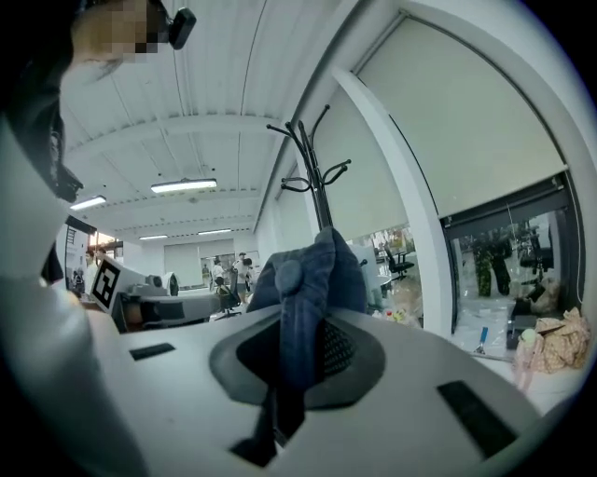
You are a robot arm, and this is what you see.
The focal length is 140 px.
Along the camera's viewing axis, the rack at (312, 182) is 0.52 metres out.
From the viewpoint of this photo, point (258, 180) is 2.94 metres away.
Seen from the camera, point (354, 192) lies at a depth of 1.07 metres.
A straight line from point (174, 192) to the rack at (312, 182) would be 3.55 metres long.
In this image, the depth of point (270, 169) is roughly 2.37 metres.
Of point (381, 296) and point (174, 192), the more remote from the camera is point (174, 192).
